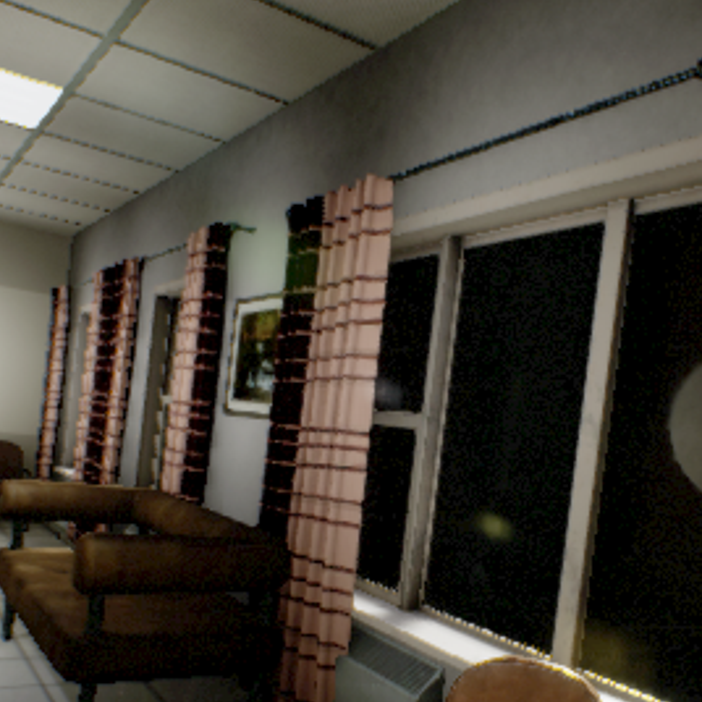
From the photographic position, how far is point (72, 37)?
15.5 ft

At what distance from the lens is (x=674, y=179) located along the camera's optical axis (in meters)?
2.57

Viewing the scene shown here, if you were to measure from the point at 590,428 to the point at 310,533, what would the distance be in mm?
1585

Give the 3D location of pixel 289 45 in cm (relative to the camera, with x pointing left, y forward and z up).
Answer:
(26, 435, 142)

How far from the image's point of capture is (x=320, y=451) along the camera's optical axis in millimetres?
3892

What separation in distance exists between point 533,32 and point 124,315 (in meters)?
4.71

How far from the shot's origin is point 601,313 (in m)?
2.83

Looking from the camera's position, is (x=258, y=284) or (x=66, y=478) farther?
(x=66, y=478)

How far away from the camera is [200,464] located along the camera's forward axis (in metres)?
5.24

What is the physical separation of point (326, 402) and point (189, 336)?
1875mm

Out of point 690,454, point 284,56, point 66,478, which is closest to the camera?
point 690,454

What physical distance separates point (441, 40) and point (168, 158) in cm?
324

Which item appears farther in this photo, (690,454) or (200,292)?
(200,292)

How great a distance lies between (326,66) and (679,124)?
7.87 feet

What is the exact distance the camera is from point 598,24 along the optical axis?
114 inches

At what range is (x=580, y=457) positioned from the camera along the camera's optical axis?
110 inches

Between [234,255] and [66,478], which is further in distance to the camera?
[66,478]

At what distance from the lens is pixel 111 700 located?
4.16 metres

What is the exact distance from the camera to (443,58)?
374 cm

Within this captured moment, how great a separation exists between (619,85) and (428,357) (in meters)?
1.46

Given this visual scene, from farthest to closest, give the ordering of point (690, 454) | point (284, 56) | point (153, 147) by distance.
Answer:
point (153, 147), point (284, 56), point (690, 454)

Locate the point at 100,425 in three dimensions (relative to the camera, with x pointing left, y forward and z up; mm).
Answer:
(2065, 7359, -690)

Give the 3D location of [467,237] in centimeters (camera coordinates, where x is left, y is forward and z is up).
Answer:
(-52, 365, 46)
